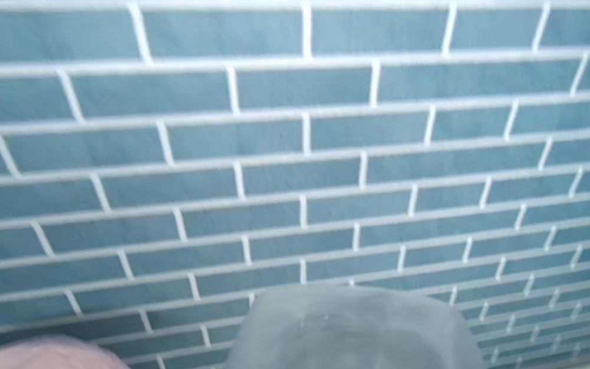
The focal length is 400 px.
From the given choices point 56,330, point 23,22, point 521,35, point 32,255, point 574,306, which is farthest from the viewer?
point 574,306

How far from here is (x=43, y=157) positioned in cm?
36.2

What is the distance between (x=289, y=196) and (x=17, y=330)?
0.326 meters

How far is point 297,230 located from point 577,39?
329mm

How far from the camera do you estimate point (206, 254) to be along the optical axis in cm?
43.7

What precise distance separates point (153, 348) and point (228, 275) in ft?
0.460

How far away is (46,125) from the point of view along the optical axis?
350 mm

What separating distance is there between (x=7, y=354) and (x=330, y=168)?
33.1cm

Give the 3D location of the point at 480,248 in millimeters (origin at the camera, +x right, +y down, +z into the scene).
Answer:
(247, 81, 501)

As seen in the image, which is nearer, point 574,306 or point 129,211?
point 129,211

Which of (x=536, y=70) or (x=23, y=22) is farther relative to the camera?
(x=536, y=70)

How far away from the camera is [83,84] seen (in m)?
0.340

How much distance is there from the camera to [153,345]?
49.0 cm

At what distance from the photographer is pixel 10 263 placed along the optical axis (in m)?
0.404

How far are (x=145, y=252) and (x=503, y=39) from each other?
0.399 metres

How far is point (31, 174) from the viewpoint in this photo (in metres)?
0.367

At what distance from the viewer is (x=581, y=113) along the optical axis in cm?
42.4

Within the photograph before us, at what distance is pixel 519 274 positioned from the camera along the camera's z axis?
541 millimetres

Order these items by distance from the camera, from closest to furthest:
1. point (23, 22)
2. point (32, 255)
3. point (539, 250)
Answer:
point (23, 22)
point (32, 255)
point (539, 250)

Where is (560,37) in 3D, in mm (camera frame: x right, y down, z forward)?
(252, -127, 378)

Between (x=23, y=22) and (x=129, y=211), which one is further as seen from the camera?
(x=129, y=211)

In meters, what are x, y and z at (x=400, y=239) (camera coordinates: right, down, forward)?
(0.129, 0.066, 0.470)

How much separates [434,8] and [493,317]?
1.488ft
